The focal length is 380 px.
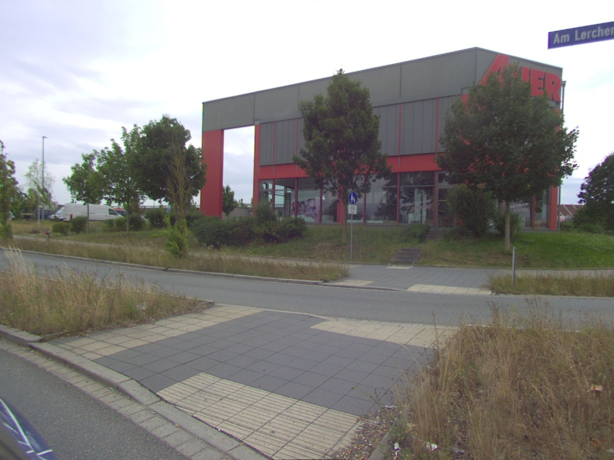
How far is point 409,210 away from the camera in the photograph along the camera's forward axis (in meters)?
28.6

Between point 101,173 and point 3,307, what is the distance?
29.1m

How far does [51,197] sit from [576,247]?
137 ft

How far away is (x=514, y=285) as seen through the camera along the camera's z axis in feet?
33.4

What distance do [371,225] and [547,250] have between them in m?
10.1

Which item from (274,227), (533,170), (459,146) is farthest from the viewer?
(274,227)

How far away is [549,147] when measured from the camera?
14.3 metres

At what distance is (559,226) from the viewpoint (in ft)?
83.6

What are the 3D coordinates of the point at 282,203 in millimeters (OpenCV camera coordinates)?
(-2410, -2504, 37874)

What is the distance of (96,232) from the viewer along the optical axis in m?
36.2

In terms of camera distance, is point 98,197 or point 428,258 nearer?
point 428,258

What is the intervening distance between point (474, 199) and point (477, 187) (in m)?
2.63

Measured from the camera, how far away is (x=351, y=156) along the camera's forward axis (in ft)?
64.6

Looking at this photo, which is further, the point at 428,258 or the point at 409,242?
the point at 409,242

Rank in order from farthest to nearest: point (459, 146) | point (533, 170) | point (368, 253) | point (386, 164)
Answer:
point (386, 164) → point (368, 253) → point (459, 146) → point (533, 170)

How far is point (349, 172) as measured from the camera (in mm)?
18360

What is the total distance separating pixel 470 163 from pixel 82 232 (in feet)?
104

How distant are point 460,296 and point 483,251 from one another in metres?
9.24

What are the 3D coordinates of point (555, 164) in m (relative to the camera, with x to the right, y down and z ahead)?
(9.38, -2.40, 14.21)

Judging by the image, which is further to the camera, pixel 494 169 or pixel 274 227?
pixel 274 227

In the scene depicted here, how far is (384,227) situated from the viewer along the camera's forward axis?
21985 millimetres

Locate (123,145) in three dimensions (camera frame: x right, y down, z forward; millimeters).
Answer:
(-13672, -6182, 28954)

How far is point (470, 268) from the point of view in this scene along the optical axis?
48.1 feet
